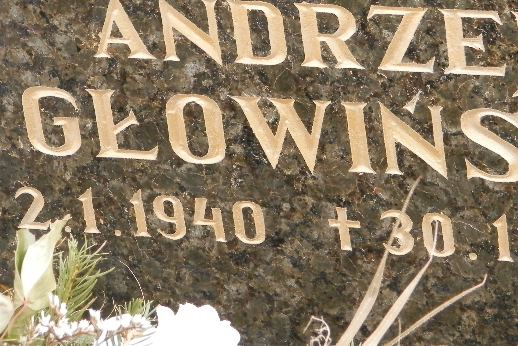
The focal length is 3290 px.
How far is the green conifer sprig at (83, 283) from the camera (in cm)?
213.0
